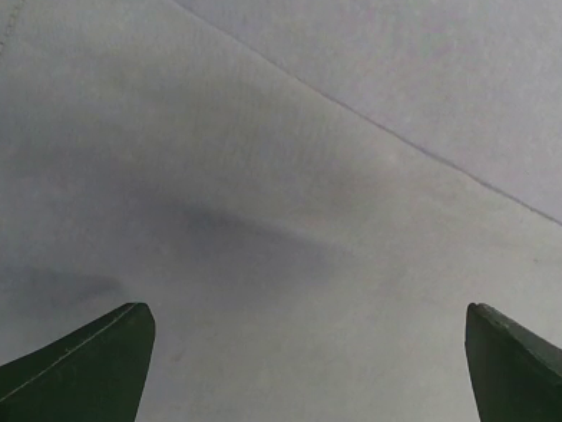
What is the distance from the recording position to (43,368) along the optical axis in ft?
0.331

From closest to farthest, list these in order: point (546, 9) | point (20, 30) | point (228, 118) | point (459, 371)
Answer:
point (20, 30)
point (228, 118)
point (546, 9)
point (459, 371)

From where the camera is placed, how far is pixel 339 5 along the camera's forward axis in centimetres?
16.6

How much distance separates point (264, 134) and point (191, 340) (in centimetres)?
7.0

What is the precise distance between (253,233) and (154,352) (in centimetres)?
4.9

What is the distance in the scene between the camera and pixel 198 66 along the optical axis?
6.28 inches

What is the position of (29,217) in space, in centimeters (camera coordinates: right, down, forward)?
(-6.8, 0.2, 15.8)

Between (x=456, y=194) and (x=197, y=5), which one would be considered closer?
(x=197, y=5)

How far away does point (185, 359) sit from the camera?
183 mm

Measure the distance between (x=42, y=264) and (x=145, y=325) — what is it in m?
0.039

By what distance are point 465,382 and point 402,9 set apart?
0.148 meters

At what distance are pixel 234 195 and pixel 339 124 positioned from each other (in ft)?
0.130

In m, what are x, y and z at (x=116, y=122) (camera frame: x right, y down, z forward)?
(-0.044, -0.024, 0.158)

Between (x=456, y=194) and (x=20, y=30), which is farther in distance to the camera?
(x=456, y=194)

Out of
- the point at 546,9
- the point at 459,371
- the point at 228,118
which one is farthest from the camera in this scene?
the point at 459,371

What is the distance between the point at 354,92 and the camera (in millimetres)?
175

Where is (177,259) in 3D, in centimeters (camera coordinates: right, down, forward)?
(-3.1, 1.5, 17.3)

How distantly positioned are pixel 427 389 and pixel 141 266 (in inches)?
4.86

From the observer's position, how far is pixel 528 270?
217 millimetres

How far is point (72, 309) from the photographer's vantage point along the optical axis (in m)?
0.168

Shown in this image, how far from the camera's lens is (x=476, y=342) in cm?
13.1

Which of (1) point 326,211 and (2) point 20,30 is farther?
(1) point 326,211

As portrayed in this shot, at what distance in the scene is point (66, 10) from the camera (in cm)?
14.7
